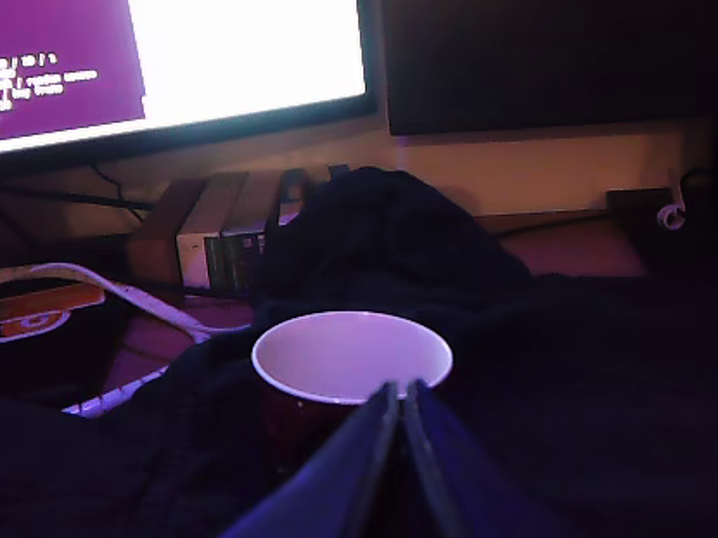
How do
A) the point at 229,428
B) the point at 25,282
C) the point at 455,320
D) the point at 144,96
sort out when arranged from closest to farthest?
the point at 229,428, the point at 455,320, the point at 144,96, the point at 25,282

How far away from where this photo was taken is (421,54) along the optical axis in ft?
1.808

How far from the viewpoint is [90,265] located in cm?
64.1

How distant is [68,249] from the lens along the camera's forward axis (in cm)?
68.3

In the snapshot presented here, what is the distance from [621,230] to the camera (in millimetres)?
668

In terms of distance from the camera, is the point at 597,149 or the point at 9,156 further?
the point at 597,149

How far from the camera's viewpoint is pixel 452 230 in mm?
544

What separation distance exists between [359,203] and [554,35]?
0.182 meters

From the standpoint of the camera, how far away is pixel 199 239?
22.55 inches

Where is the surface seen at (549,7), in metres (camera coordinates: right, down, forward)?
(0.132, -0.182, 0.535)

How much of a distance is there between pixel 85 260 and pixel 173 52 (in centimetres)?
21.9

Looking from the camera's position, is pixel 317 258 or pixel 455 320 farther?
pixel 317 258

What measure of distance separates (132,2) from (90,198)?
0.222 meters

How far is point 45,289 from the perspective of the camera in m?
0.608

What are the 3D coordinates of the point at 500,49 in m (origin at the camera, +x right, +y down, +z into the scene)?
(0.101, -0.157, 0.549)

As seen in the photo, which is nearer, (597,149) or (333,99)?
(333,99)

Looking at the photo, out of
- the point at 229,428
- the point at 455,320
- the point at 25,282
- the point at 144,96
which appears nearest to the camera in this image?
the point at 229,428

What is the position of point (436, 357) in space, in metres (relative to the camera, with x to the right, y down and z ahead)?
(0.034, 0.038, 0.338)

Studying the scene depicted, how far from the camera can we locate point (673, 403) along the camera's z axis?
0.413 metres

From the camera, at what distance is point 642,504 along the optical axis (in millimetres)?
348

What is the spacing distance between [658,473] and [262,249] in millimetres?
312

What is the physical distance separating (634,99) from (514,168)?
0.535ft

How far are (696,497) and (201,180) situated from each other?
491 mm
